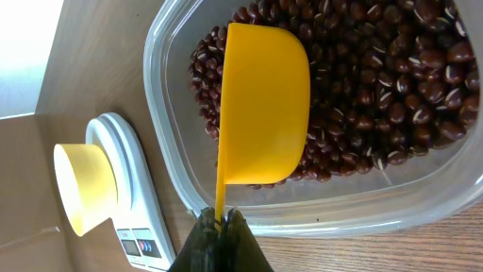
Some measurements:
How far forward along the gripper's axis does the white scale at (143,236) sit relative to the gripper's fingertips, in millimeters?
211 millimeters
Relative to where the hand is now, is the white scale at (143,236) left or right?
left
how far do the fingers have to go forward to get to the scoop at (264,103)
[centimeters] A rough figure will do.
2 centimeters
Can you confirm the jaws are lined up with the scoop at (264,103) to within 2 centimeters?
no
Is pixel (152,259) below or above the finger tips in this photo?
below
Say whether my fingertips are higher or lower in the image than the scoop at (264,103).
lower
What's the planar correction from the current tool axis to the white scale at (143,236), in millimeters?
104 millimeters left / 230 millimeters down
